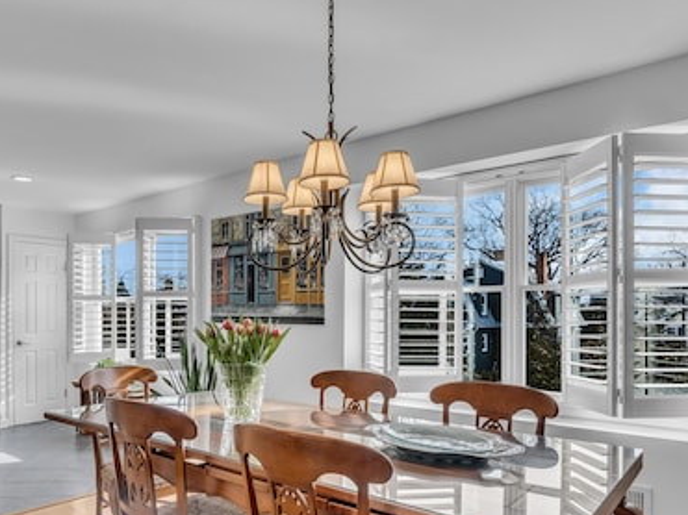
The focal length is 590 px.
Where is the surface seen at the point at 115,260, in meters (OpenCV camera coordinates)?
(-2.32, 0.02, 5.74)

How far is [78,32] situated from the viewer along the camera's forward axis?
2.39m

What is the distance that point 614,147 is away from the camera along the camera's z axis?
3.01m

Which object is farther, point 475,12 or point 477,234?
point 477,234

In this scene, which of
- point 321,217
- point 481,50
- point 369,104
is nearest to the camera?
point 321,217

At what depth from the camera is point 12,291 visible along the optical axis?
574cm

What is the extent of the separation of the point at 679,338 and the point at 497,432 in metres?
1.12

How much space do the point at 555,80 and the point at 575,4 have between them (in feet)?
2.55

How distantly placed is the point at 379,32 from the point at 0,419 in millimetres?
5280

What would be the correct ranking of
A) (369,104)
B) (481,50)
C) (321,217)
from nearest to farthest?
1. (321,217)
2. (481,50)
3. (369,104)

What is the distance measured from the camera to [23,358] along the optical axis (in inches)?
227

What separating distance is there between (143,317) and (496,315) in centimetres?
281

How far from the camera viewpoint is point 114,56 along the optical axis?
8.62 feet

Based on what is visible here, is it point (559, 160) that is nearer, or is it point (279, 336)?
point (279, 336)

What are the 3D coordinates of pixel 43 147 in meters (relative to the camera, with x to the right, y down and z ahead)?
(-2.08, -0.77, 3.91)

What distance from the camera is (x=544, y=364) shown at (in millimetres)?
3639

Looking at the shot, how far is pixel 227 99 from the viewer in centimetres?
322

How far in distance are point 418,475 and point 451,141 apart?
243 cm

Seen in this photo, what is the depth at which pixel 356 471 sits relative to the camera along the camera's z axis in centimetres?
132

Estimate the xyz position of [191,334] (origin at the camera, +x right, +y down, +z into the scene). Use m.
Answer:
(-1.30, 0.66, 4.86)

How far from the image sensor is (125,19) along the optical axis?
2315mm

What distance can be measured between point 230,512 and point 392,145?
2.54 m

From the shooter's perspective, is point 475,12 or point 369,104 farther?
point 369,104
